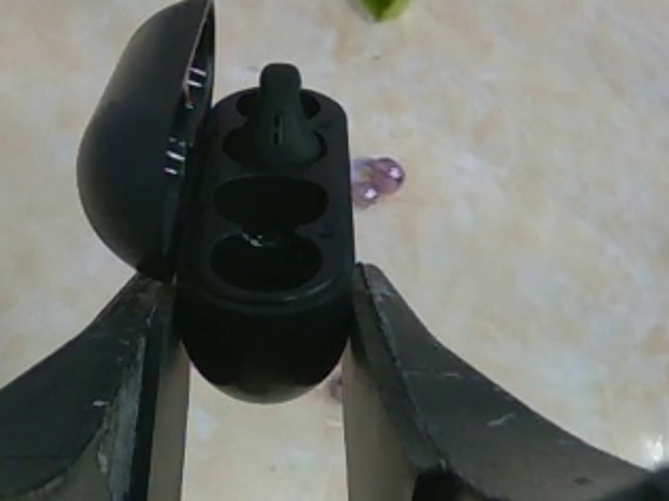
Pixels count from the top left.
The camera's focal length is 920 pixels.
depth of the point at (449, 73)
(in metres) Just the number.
0.539
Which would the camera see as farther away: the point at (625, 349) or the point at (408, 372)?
point at (625, 349)
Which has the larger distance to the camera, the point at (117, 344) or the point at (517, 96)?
point at (517, 96)
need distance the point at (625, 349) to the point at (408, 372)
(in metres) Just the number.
0.425
